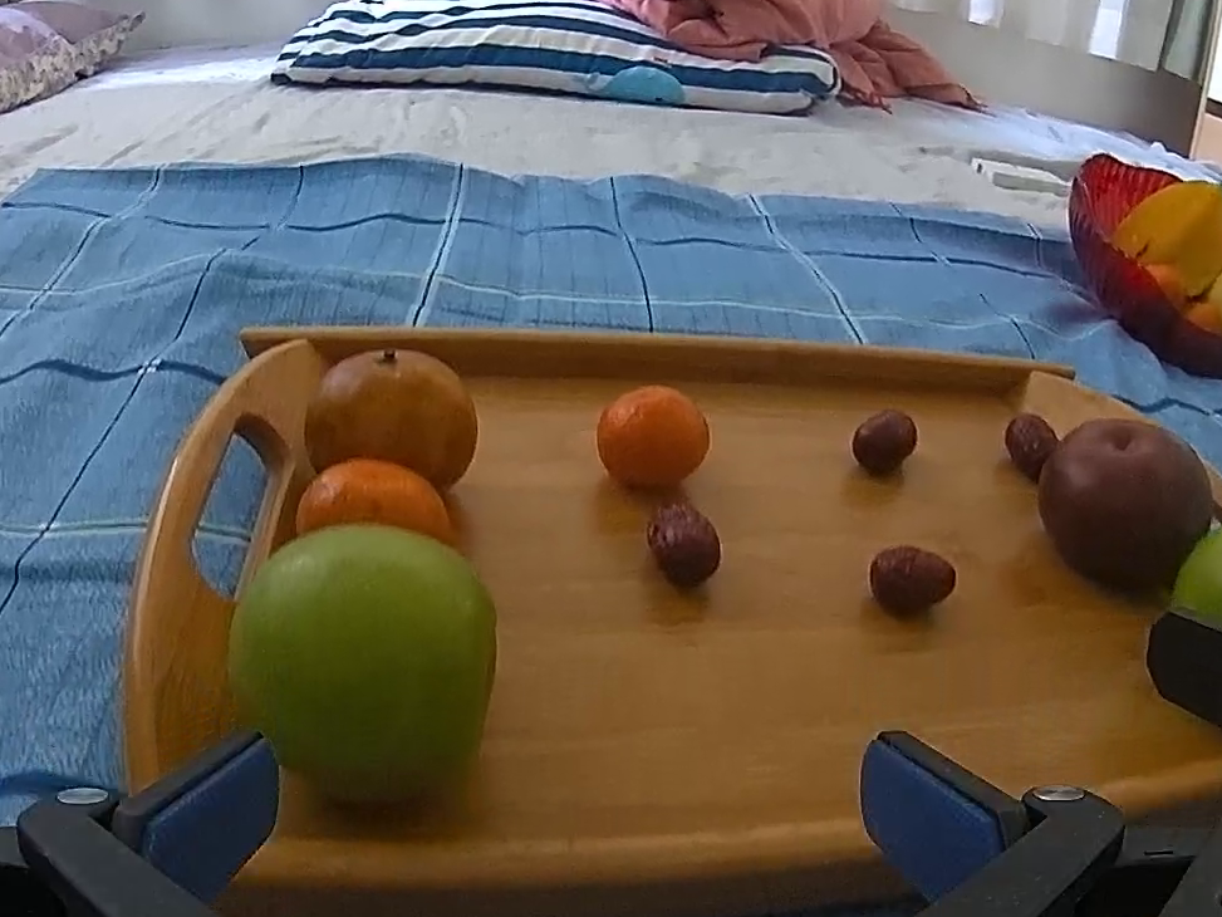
If this photo were rotated 180 degrees, which side of the orange at (653, 437) would the brownish round fruit at (402, 408) be on: right or left?
right
To focus on the brownish round fruit at (402, 408) instead of the green fruit at (361, 629), should a photographer set the lens nearer or farther?
farther
If x runs from the photo's left edge rightward, is the green fruit at (361, 629)'s x minus the orange at (653, 437)'s x positive?
no
